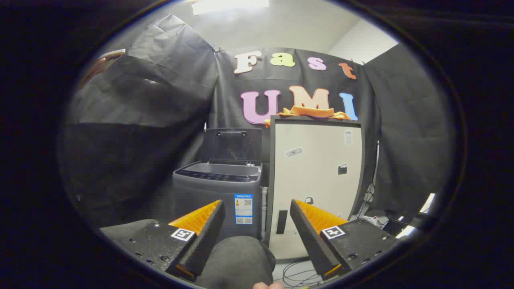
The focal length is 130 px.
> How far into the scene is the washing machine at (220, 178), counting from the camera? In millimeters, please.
451 mm
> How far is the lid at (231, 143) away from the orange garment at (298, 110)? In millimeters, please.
450 mm
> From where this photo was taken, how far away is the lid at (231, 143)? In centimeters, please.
72.3 cm
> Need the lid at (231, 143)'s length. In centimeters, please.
34.3 cm
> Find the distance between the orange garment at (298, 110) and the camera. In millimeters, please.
393 mm
